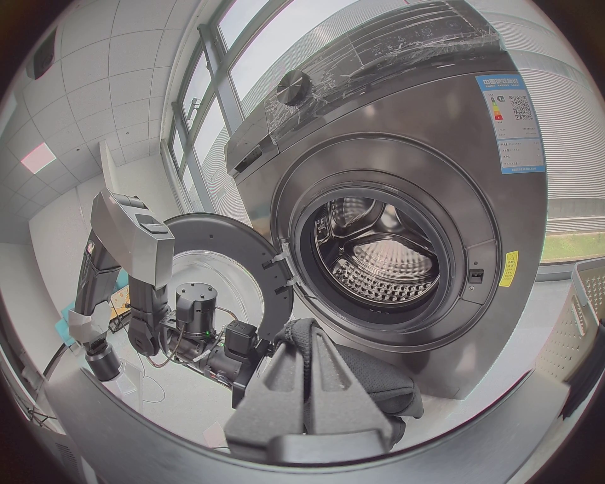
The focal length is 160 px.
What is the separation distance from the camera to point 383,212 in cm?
48.6

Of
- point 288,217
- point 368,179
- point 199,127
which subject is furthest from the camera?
point 199,127

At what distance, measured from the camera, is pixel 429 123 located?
5.04 inches

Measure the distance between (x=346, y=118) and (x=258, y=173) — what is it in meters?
0.22

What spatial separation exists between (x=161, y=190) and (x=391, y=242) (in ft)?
14.13

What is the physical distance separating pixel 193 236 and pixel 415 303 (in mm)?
519

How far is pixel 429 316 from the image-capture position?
231 millimetres

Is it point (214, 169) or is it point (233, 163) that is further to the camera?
point (214, 169)

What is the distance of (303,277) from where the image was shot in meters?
0.42

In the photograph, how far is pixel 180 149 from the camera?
239.7 cm

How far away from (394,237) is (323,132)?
42.7 cm

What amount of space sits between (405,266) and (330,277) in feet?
0.93

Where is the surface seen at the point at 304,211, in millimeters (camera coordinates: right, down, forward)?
(3, -59, 317)

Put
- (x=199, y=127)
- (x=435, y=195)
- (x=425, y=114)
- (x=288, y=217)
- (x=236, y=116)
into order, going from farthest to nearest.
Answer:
(x=199, y=127) → (x=236, y=116) → (x=288, y=217) → (x=435, y=195) → (x=425, y=114)

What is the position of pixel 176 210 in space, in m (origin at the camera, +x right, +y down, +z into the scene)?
(-2.838, -0.703, 3.069)

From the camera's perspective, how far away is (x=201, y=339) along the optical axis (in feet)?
0.61

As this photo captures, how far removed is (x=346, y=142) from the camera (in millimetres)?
204

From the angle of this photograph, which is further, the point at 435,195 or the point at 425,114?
the point at 435,195

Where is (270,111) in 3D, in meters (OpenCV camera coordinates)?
(-0.059, -0.236, 0.246)

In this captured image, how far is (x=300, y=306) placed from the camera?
49.8 centimetres

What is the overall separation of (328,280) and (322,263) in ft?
0.17

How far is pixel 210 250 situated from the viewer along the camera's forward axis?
350 mm

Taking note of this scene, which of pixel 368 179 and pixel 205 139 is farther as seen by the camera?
pixel 205 139
